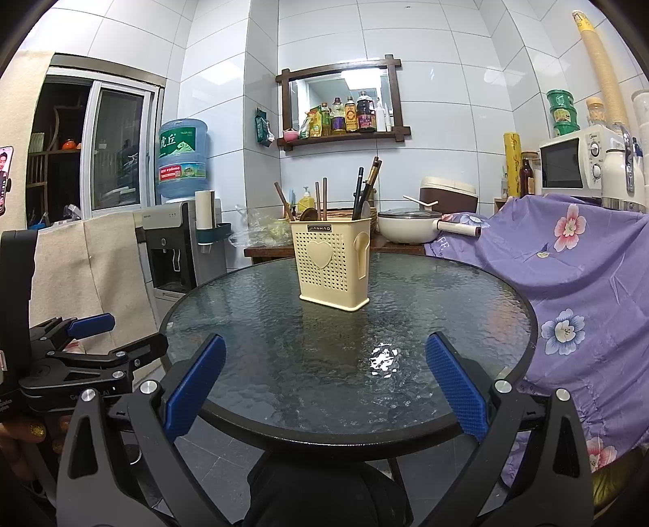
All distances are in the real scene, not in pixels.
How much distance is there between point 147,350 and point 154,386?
0.095m

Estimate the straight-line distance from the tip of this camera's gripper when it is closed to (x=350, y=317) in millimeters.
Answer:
290

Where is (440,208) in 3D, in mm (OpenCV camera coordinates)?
(536, -244, 1048)

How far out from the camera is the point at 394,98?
3.798 ft

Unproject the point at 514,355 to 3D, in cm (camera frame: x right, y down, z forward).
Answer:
(24.8, 12.2, 23.8)

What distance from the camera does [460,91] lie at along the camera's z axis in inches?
41.50

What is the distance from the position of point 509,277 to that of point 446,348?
0.728 meters

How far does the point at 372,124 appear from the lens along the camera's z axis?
3.789 feet

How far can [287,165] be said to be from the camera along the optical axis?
1451 millimetres

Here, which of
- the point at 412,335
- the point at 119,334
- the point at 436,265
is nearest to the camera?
the point at 412,335

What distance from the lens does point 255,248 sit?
1.114 meters

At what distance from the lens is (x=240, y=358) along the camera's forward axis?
0.304 m

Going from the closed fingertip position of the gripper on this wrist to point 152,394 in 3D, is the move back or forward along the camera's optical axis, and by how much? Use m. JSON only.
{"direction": "back", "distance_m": 0.068}

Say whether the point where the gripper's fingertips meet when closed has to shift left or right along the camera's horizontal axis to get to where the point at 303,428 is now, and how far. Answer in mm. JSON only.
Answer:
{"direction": "left", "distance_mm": 20}

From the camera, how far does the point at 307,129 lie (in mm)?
1278

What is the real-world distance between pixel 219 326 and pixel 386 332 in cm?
27.7

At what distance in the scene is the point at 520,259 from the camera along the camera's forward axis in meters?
0.638

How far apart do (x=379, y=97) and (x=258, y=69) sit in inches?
28.84

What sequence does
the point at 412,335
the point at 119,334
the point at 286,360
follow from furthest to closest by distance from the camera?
the point at 119,334 > the point at 412,335 > the point at 286,360

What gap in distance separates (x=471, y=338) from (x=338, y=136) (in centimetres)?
123.9

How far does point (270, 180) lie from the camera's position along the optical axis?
4.448ft

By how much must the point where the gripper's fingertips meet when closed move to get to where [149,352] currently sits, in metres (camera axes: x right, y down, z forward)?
(-0.122, 0.026, 0.003)

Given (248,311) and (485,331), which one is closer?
(485,331)

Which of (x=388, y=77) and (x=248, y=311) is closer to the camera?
(x=248, y=311)

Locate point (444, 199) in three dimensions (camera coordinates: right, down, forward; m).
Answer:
(0.555, -0.289, 1.034)

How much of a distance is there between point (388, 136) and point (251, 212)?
0.842 metres

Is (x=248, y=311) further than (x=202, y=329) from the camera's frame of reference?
Yes
